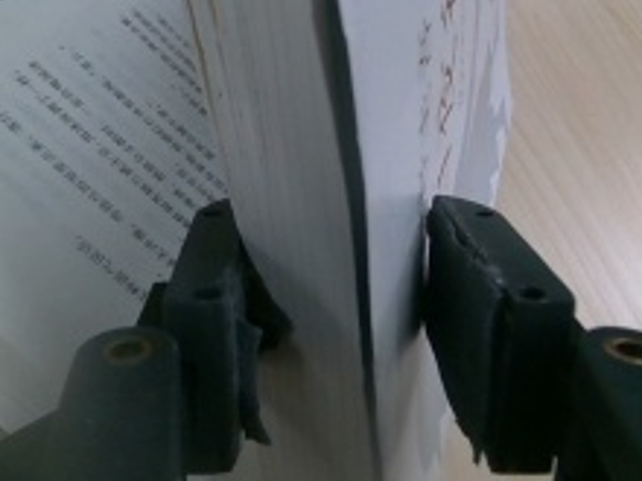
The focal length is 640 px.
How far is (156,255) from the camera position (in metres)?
0.15

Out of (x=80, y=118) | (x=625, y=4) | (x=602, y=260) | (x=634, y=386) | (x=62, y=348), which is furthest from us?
(x=625, y=4)

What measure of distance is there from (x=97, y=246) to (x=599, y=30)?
1.054 ft

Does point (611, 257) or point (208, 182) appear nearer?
point (208, 182)

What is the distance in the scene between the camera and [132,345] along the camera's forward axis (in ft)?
0.23

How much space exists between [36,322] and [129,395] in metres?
0.09

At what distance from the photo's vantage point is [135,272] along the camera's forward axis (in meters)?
0.15

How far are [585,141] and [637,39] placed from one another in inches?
3.68

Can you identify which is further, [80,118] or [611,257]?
[611,257]

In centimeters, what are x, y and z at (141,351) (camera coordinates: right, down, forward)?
(-2.0, 1.2, 6.9)

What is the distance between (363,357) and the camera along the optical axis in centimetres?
8.4

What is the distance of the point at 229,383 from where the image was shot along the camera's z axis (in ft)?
0.25

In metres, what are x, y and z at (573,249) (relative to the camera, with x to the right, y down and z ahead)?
(0.118, 0.004, 0.304)

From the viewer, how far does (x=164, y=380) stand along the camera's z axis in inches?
2.48

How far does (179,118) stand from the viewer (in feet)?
0.56

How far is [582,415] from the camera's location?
2.72 inches
